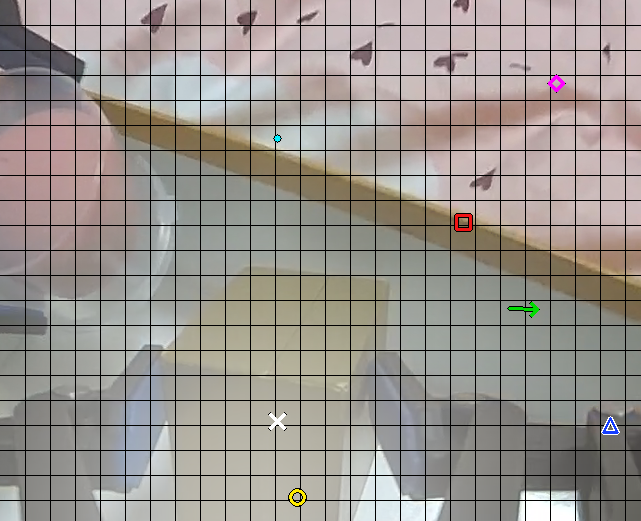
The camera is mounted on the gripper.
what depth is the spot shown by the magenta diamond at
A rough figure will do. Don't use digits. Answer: Eleven inches.
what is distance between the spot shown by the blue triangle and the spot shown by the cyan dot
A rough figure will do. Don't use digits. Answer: Nine inches.
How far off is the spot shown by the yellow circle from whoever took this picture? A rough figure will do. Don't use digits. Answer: Five inches.
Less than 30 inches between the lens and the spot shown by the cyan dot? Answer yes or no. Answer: Yes.
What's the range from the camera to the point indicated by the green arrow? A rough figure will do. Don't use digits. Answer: Eight inches.
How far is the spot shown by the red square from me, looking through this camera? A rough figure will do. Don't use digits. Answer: Eight inches.
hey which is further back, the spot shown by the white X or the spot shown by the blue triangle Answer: The spot shown by the white X.
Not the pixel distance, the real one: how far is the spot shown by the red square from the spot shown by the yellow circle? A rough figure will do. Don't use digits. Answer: Four inches.
